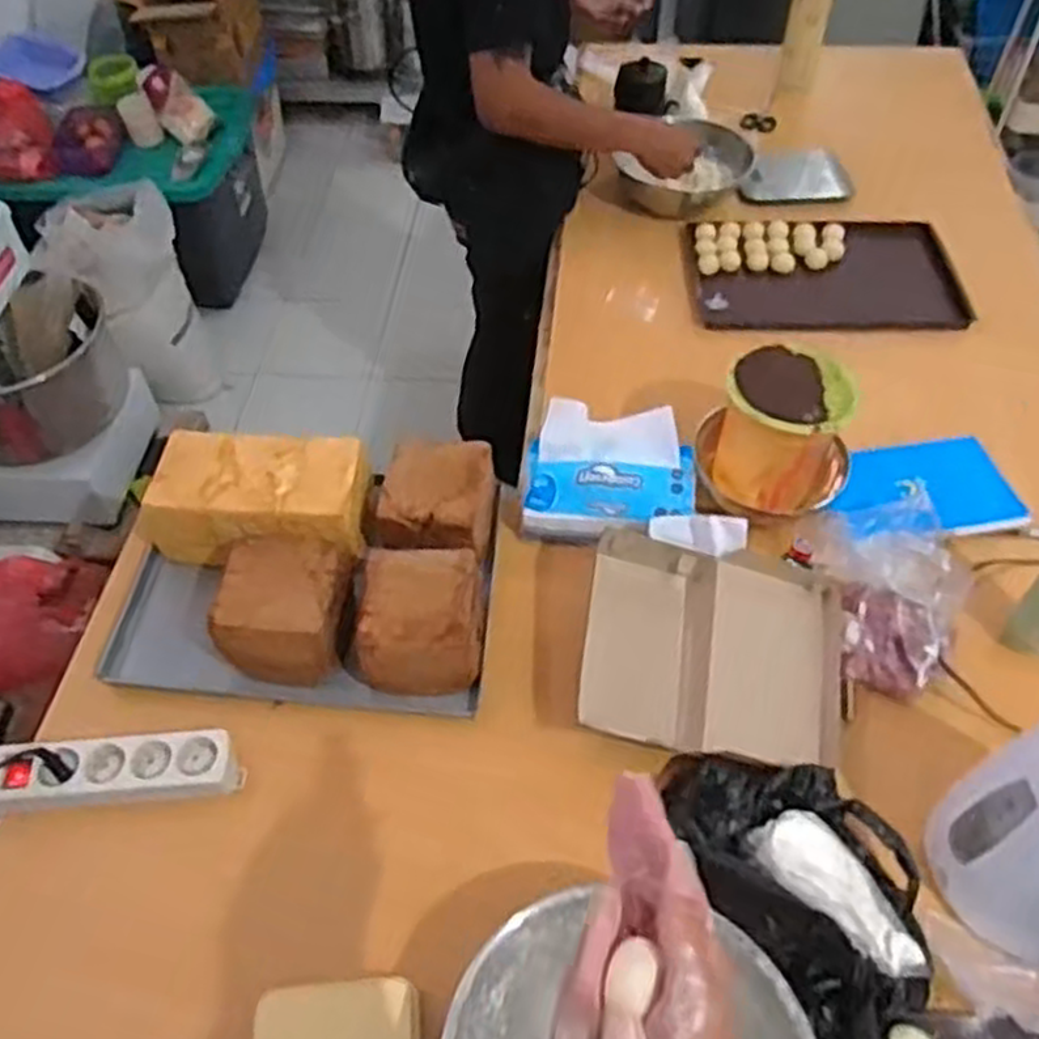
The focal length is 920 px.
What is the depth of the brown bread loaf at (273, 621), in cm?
93.8
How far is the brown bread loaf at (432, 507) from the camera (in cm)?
102.2
